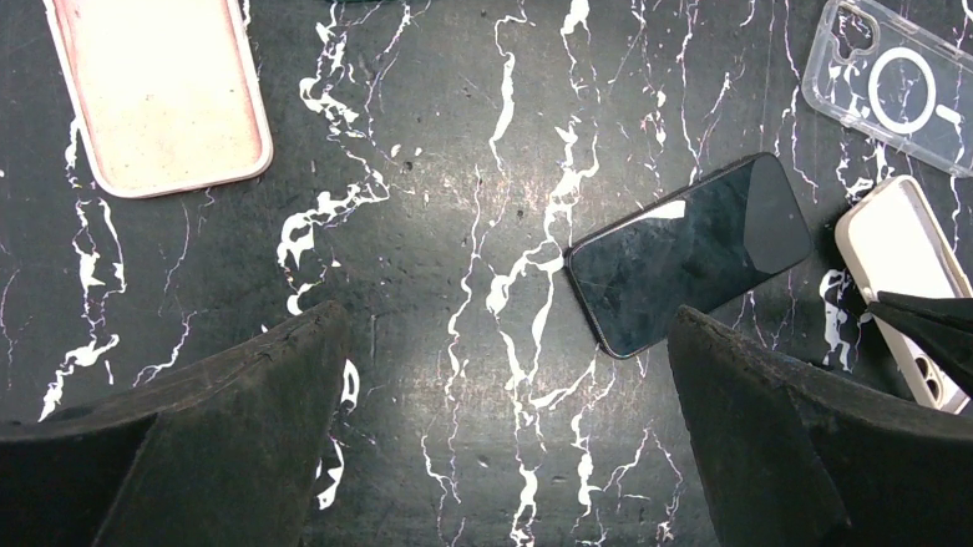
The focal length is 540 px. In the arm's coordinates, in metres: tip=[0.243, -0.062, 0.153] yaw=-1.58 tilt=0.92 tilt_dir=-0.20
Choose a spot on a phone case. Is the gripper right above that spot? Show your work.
Phone case: at (907, 91)
Where the gripper would land: (444, 291)
Gap right in the image ≈ 0.303 m
Gap up in the image ≈ 0.131 m
Image right, in the arm's axes = (cos(yaw), sin(yaw)) = (cos(-1.58), sin(-1.58)) = (-0.009, -1.000)
Image up, in the arm's axes = (-sin(yaw), cos(yaw)) = (1.000, -0.009)
Move = gap right × image right + gap up × image up = 0.303 × (-0.009, -1.000) + 0.131 × (1.000, -0.009) = (0.128, -0.304) m
Target = tip + move = (0.243, -0.062) + (0.128, -0.304) = (0.371, -0.366) m
Length of the move = √(0.128² + (-0.304)²) = 0.330 m
Lined up (within 0.02 m)? 0.330 ≥ 0.02, so no
